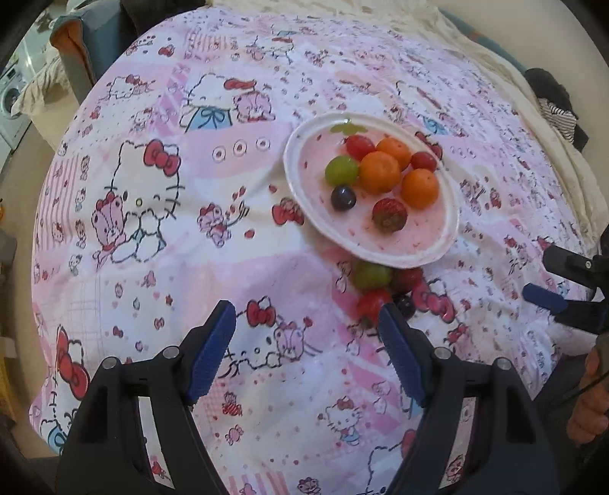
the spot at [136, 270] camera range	14 centimeters
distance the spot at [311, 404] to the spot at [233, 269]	12 centimeters
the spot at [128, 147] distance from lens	17 centimeters
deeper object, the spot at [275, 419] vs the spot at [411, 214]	the spot at [411, 214]
